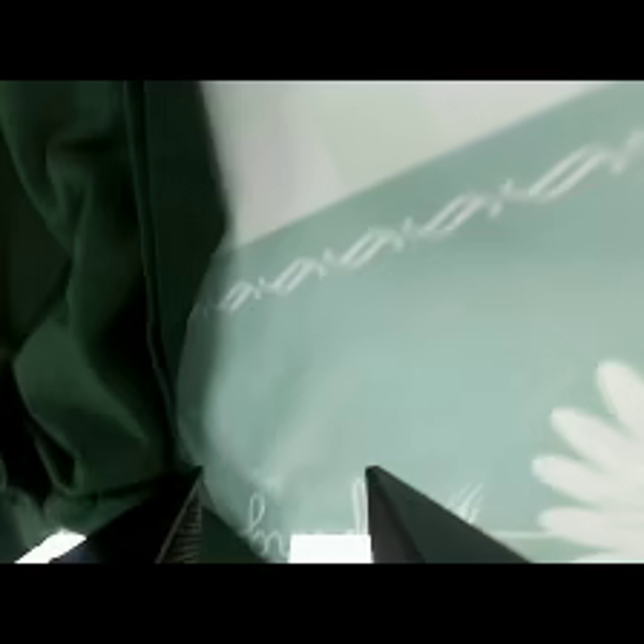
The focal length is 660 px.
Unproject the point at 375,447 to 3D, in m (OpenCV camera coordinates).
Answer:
(0.039, 0.036, 0.269)

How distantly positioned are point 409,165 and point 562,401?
0.091 metres

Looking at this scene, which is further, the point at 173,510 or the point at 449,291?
the point at 449,291

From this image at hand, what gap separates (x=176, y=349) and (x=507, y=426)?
0.526 ft

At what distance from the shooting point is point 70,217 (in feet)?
1.014

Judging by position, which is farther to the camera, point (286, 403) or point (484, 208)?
point (286, 403)

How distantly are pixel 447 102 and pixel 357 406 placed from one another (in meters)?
0.120

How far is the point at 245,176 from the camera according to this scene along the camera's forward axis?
258 mm

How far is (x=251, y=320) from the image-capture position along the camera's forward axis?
28.6 centimetres

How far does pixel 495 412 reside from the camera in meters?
0.228

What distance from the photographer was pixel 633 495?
20.8 cm

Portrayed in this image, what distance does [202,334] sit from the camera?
31.0 centimetres

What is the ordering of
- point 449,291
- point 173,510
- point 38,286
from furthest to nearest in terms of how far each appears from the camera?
point 38,286
point 449,291
point 173,510

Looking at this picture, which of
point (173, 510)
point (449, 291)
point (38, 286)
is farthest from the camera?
point (38, 286)

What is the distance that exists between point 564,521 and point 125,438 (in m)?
0.213

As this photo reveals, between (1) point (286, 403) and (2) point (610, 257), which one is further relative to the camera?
(1) point (286, 403)

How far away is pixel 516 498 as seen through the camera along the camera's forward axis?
236 mm

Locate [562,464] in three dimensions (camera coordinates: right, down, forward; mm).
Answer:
(94, 36, 220)

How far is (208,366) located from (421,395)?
113 mm

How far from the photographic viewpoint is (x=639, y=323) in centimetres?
18.9

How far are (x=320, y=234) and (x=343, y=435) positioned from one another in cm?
8.6

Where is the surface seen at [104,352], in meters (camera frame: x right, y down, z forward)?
(-0.084, -0.003, 0.318)

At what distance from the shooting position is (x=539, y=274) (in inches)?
7.93
